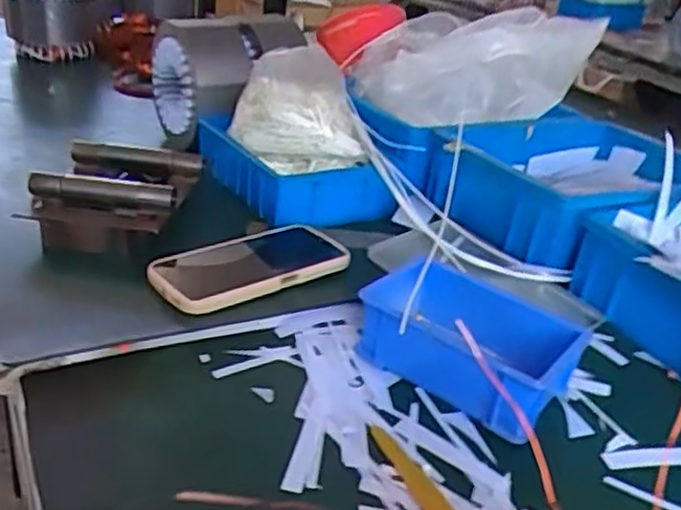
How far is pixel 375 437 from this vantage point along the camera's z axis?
464mm

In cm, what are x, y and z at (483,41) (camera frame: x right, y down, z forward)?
(16.4, -24.6, 82.7)

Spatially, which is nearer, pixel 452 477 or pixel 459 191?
pixel 452 477

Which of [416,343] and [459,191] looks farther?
[459,191]

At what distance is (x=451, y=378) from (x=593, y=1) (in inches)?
63.38

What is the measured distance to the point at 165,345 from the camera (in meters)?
0.515

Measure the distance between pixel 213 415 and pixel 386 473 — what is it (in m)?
0.120

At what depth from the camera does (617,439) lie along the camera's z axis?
0.496m

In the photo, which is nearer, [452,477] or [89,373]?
[452,477]

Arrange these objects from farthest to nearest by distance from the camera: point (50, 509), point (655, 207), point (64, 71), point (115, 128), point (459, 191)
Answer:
point (64, 71) > point (115, 128) > point (459, 191) > point (655, 207) > point (50, 509)

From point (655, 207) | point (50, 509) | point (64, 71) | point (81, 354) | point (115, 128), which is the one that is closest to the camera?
point (50, 509)

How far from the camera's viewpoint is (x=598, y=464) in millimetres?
483

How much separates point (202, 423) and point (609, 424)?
283 millimetres

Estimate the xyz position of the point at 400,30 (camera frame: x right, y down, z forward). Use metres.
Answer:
(0.073, -0.276, 0.880)

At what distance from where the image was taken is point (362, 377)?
1.701ft

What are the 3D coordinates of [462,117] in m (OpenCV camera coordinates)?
(0.141, -0.159, 0.829)

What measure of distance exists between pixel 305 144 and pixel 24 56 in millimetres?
718

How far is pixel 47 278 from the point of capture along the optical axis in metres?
0.611

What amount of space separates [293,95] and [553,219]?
30.4 centimetres

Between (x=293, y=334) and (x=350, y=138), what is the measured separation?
0.271 meters

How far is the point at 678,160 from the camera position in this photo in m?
0.693

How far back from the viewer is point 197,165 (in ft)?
2.313

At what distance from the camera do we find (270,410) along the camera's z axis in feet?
1.559
